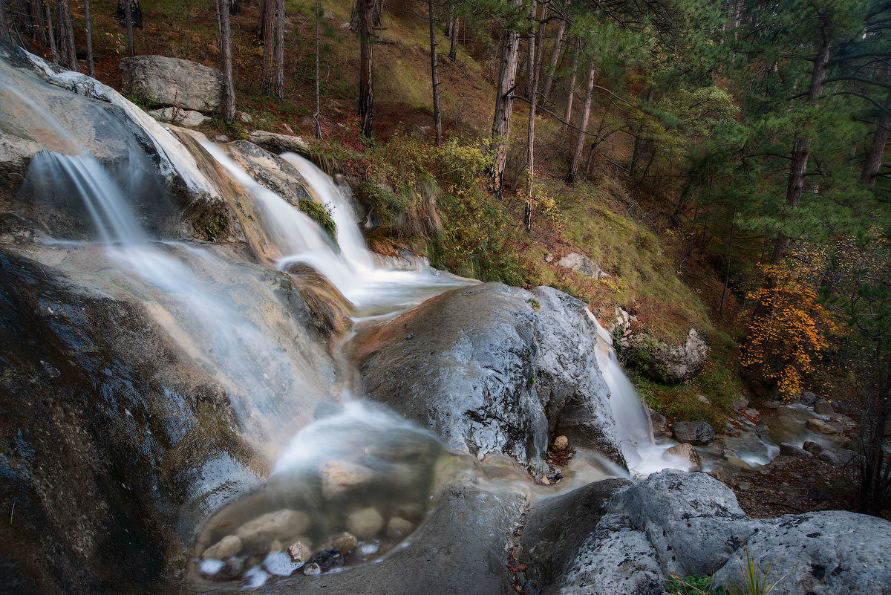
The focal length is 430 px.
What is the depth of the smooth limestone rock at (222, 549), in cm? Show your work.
Endpoints: (203, 558), (238, 536)
Real size ≈ 27.4 cm
Apparent size = sqrt((238 - 203)^2 + (558 - 536)^2) = 41 px
Distance from the camera = focal length * real size / apparent size = 430 * 27.4 / 41 = 287.4 cm
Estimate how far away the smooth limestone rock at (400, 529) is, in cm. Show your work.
Endpoints: (386, 528), (414, 528)
Real size ≈ 20.2 cm
Apparent size = 414 - 386 = 28 px
Distance from the camera = focal length * real size / apparent size = 430 * 20.2 / 28 = 310.2 cm
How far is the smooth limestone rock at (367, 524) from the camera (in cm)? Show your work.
Endpoints: (346, 522), (383, 522)
Real size ≈ 27.7 cm
Apparent size = 383 - 346 = 37 px
Distance from the camera = focal length * real size / apparent size = 430 * 27.7 / 37 = 321.9 cm
